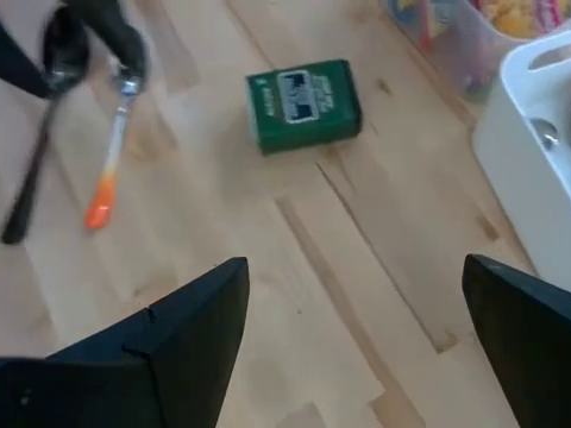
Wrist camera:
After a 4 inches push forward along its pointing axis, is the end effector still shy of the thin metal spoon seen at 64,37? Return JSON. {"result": true}
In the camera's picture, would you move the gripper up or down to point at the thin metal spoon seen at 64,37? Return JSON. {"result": "up"}
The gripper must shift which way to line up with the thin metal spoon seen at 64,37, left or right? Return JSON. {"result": "left"}
